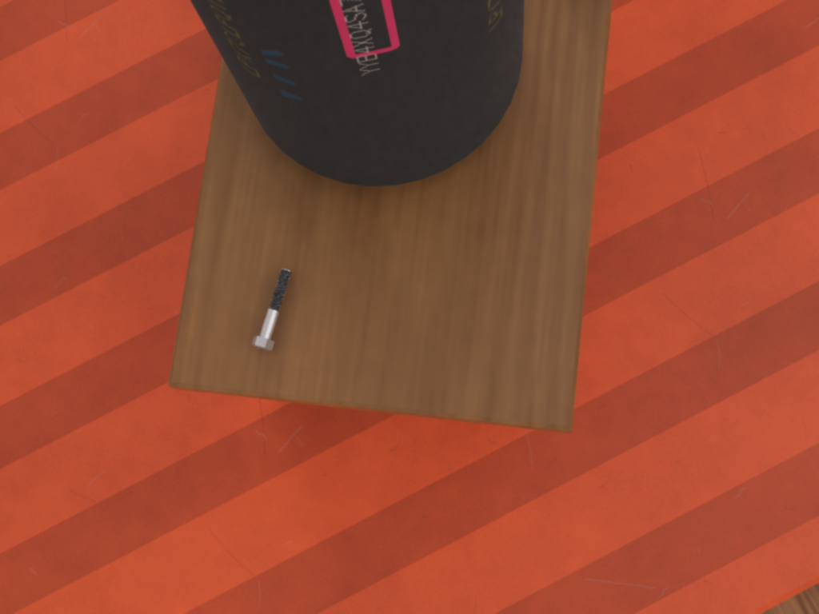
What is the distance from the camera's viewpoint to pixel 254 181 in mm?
304

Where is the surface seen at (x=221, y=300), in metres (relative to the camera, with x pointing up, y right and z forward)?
(0.002, -0.048, 0.298)

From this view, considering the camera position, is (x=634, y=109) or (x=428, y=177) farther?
(x=634, y=109)

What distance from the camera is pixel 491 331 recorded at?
0.291 metres

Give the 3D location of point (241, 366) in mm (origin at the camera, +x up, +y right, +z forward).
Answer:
(-15, -42, 294)

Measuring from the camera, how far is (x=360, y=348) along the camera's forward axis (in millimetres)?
293

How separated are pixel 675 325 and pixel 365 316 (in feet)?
0.455

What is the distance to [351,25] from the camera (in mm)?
207

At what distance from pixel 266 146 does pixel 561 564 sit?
0.549 feet

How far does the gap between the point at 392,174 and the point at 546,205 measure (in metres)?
0.041

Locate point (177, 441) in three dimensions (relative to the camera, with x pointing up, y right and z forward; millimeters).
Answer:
(-45, -78, 396)

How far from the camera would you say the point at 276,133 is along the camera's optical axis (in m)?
0.284

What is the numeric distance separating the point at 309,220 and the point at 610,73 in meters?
0.158

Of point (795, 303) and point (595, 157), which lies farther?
point (795, 303)

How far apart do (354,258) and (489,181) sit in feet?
0.130

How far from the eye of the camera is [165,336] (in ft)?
1.326

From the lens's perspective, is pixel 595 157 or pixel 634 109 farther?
pixel 634 109

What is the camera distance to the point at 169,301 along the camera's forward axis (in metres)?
0.407

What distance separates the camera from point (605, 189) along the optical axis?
1.321 ft

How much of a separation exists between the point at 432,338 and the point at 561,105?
6.9cm

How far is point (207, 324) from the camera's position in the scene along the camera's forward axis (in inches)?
11.70
